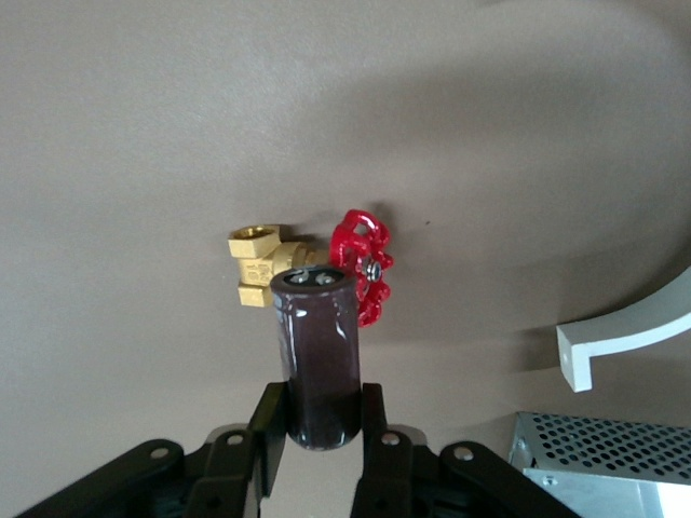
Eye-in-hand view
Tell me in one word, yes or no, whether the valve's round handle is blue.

No

If you measured straight from the dark brown capacitor seen at (315, 356) to the spot at pixel (193, 354) with a ruler, what would you get? Round it.

Roughly 13 cm.

Need depth of the spot at pixel (193, 354) from the camera. Round it.

Somewhere near 24 cm.

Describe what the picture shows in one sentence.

A black gripper holds a dark brown cylindrical capacitor in front of a brass valve with a red handle on a plain grey-beige surface, with a curved white piece and a perforated metal box at the right.

Under 12 cm from the camera, the spot at pixel (503, 301)? Yes or no?

No

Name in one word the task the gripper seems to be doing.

Grasping

Can you see whether the spot at pixel (633, 301) or the dark brown capacitor seen at (315, 356) is farther from the camera?

It's the spot at pixel (633, 301).

